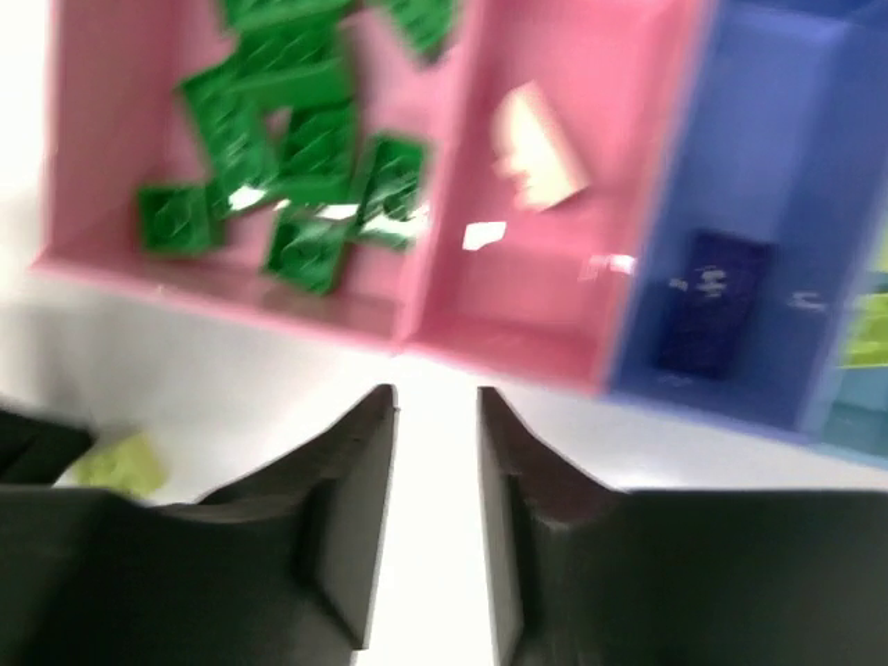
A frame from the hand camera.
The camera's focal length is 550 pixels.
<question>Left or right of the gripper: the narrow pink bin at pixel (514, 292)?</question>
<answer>Right, judging by the image.</answer>
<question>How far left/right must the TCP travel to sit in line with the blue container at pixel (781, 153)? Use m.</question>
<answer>About 0.147 m right.</answer>
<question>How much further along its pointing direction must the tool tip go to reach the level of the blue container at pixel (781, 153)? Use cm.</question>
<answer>13.0 cm ahead.</answer>
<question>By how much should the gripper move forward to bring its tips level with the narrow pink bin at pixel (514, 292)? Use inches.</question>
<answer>Something like 4.0 in.</answer>
